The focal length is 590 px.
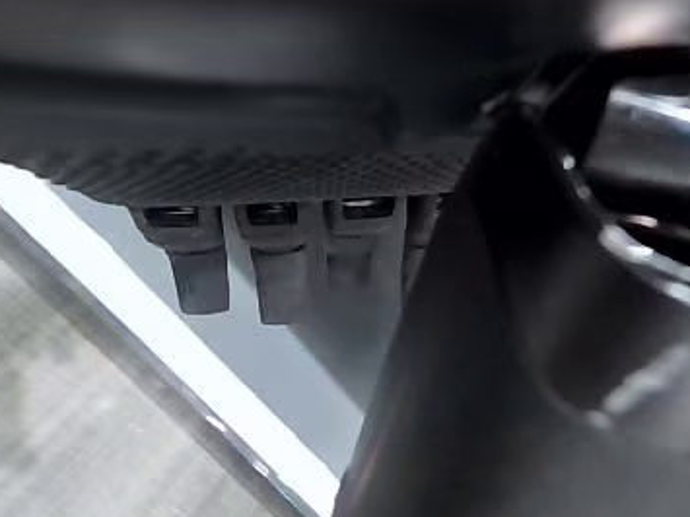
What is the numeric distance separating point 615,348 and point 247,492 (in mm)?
643

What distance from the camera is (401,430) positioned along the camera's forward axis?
0.069m

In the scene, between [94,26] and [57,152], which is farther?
[57,152]

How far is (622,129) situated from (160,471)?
0.617 metres

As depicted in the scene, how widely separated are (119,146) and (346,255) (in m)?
0.085

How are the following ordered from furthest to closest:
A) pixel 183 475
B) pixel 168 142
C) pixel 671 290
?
pixel 183 475
pixel 168 142
pixel 671 290

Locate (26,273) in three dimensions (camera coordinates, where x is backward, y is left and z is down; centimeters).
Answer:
(-57.4, 31.0, 1.4)

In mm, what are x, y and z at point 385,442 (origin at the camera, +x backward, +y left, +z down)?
(-72, -5, 22)

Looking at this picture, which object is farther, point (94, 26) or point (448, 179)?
point (448, 179)

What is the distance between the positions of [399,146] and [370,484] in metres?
0.042

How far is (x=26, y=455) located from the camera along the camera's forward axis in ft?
1.762

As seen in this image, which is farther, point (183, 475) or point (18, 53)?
point (183, 475)

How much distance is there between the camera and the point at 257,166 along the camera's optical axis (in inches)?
3.22

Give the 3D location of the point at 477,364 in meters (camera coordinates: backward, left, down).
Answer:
(-0.058, -0.013, 0.010)

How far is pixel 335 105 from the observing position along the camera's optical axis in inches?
2.40

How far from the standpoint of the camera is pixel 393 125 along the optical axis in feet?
0.215

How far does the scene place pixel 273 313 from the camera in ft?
0.598

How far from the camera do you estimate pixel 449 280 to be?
63 mm

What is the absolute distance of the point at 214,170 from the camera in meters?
0.084

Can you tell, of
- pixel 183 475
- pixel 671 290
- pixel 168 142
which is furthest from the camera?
pixel 183 475

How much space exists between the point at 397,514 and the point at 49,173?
0.212 ft

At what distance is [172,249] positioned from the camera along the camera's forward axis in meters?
0.160
